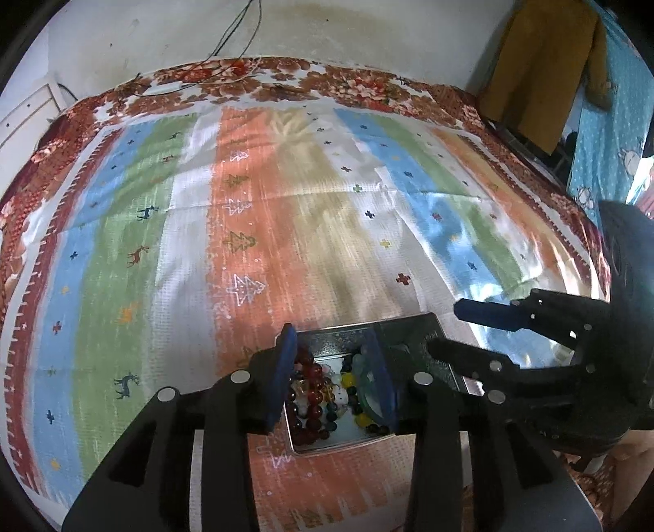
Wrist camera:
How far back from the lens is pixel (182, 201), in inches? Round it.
It's about 12 in away.
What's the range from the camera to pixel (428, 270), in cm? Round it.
Depth: 33 cm.
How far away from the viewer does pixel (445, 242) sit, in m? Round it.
It's roughly 0.37 m from the lens.
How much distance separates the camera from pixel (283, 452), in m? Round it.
0.17 m or so.
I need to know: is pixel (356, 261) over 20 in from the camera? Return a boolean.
false
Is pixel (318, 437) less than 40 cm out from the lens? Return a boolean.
true
